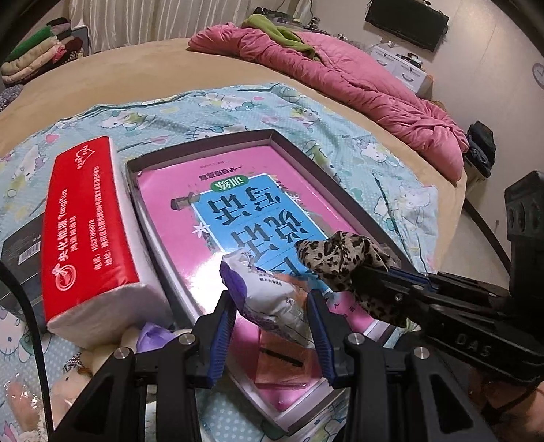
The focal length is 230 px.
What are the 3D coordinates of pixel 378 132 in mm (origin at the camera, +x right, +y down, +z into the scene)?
(304, -260, 560)

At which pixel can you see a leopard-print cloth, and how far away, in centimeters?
[342, 257], 14.7 centimeters

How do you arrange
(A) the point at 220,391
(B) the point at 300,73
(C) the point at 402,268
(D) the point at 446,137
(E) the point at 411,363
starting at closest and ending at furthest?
(E) the point at 411,363 < (A) the point at 220,391 < (C) the point at 402,268 < (D) the point at 446,137 < (B) the point at 300,73

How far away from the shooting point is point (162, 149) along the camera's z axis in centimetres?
24.0

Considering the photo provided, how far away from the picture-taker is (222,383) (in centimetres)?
13.9

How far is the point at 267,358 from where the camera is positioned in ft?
0.464

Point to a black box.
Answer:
[19,246]

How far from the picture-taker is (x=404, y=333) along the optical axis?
0.223m

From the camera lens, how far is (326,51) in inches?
30.32

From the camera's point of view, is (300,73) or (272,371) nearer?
(272,371)

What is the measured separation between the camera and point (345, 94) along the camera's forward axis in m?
0.620

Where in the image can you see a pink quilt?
(348, 78)

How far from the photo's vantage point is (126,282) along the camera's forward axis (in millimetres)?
94

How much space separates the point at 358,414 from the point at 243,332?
0.139 m

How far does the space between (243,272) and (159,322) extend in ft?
0.280

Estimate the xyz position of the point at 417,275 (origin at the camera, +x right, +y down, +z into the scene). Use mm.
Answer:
(106, 37, 135)

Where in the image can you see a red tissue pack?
(88, 231)

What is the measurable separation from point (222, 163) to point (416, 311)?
271 millimetres

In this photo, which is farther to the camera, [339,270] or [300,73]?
[300,73]

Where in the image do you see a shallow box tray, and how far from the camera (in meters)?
(297,154), 0.314 meters

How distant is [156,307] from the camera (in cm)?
12.0

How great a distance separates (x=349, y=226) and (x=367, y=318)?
0.122 m
